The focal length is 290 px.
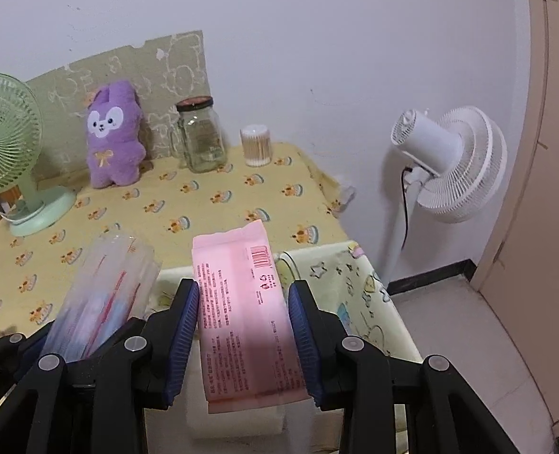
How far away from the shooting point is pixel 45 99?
0.473m

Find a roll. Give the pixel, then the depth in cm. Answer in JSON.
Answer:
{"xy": [236, 420], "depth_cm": 17.5}

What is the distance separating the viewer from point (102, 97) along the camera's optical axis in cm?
48.7

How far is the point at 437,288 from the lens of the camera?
46.44 inches

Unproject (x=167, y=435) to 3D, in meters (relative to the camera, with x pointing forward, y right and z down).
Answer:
(0.175, -0.082, 0.166)

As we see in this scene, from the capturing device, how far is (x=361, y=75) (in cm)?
61.1

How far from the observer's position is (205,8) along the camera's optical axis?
463 mm

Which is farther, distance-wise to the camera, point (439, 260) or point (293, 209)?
point (439, 260)

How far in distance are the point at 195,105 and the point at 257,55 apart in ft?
0.639

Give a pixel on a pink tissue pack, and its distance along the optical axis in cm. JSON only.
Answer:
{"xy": [241, 306], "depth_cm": 11.7}

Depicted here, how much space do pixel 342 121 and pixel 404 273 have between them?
700mm

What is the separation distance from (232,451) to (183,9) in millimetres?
695

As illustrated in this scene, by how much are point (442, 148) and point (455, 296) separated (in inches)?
34.54

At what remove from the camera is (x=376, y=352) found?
0.251ft

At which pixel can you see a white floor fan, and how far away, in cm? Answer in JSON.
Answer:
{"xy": [445, 164], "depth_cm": 56.5}

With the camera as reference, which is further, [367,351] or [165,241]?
[165,241]

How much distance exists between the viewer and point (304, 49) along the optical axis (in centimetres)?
55.4

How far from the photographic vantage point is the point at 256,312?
11.4 centimetres

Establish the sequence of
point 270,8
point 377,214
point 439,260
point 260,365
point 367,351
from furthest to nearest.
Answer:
point 439,260, point 377,214, point 270,8, point 260,365, point 367,351

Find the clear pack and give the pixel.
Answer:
(108,292)

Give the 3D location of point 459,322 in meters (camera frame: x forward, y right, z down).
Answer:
(1.024, 0.773, 0.405)
